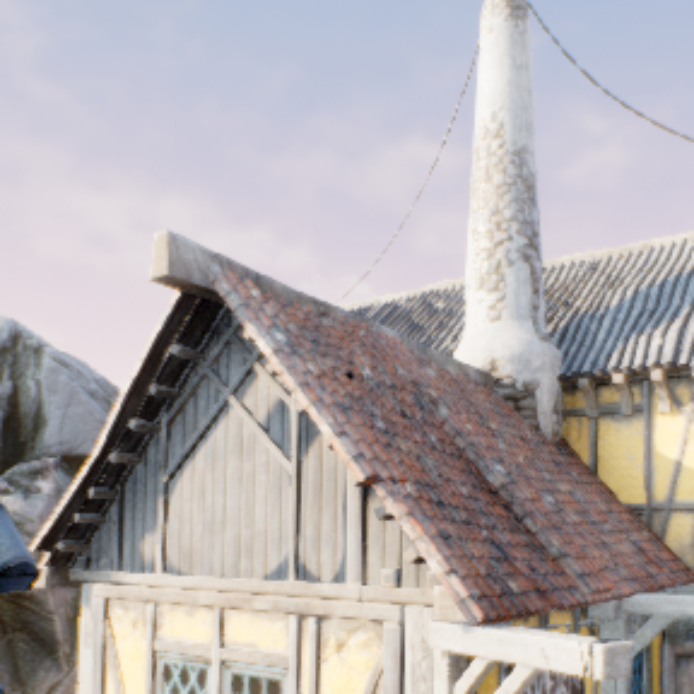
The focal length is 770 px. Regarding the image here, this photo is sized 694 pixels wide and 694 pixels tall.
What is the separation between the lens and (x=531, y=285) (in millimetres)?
11587

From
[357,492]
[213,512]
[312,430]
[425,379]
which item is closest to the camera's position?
[357,492]

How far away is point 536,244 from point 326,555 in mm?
7378

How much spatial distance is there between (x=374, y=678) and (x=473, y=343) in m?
6.75

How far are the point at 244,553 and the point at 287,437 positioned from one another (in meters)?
1.07

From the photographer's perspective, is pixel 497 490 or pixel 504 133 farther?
pixel 504 133

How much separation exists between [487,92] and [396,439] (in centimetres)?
770

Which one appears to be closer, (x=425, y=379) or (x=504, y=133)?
(x=425, y=379)

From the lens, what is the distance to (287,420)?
6.43 m

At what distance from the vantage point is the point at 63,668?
10.9m

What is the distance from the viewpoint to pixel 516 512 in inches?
279

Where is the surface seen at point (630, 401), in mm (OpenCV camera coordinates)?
(4059, 822, 10904)

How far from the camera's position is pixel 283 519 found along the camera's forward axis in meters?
6.24

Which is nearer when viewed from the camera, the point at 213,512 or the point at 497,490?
the point at 213,512

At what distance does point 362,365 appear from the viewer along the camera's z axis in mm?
7403

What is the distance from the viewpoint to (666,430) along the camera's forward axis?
35.0 feet

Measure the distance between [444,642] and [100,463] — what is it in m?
3.83

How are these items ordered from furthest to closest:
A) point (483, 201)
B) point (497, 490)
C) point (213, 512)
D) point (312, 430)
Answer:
point (483, 201)
point (497, 490)
point (213, 512)
point (312, 430)

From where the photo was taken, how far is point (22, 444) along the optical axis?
12623 mm

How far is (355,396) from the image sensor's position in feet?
21.8

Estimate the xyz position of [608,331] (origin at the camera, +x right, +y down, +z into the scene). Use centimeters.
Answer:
(400, -17, 1184)

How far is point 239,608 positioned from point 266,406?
1726 millimetres

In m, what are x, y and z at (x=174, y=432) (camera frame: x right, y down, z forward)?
(-1.59, 0.84, 7.23)
